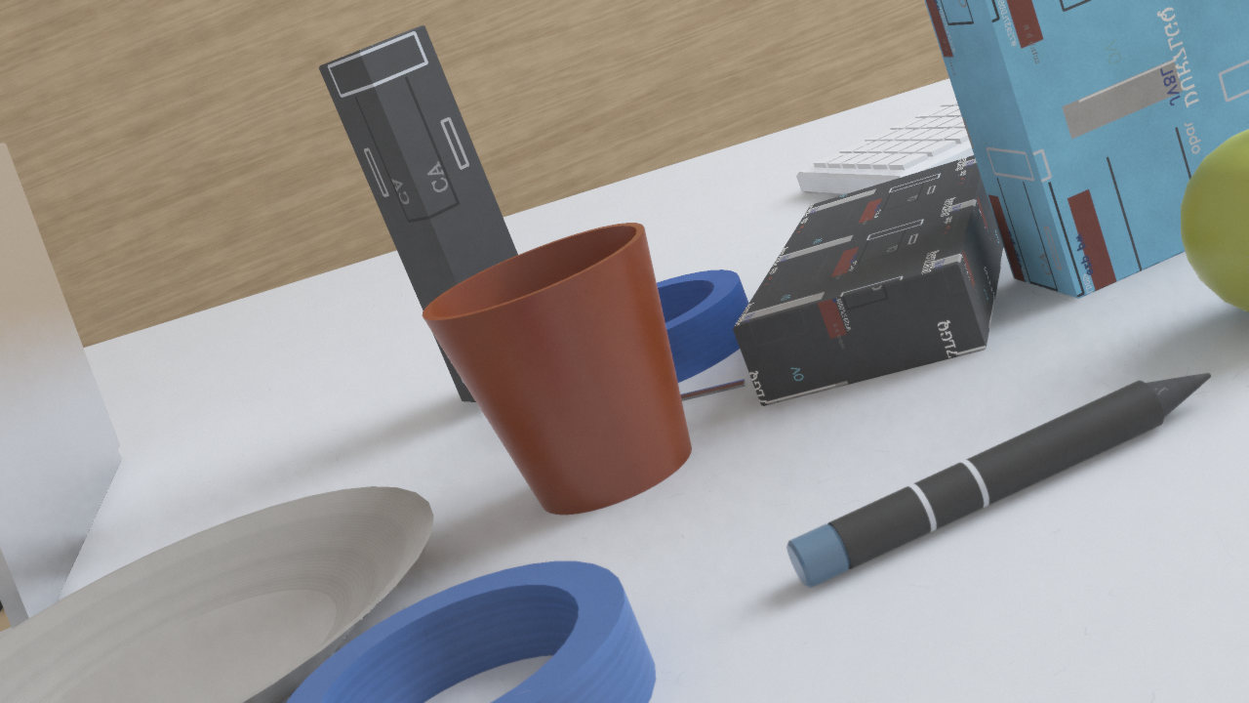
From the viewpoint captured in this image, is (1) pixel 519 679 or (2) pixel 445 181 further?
(2) pixel 445 181

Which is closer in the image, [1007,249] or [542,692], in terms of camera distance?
[542,692]

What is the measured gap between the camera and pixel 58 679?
1.866 feet

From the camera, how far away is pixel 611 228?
1.889 feet

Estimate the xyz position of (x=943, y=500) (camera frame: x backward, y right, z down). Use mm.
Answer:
(-421, 89, 42)

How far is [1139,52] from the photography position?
551 millimetres

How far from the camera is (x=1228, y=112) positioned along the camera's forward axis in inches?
22.17

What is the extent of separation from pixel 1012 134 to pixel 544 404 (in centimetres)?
20.2

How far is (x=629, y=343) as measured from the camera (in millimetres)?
529

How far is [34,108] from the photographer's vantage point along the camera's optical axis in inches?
128.35

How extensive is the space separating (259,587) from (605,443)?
0.158m

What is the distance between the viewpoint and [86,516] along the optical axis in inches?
31.63

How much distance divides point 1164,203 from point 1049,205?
0.154 ft

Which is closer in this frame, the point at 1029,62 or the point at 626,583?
the point at 626,583

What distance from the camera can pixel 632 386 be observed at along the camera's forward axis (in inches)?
20.98

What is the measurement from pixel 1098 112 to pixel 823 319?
0.126 metres

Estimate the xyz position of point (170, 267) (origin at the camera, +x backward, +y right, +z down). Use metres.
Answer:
(-3.368, -1.018, -0.189)
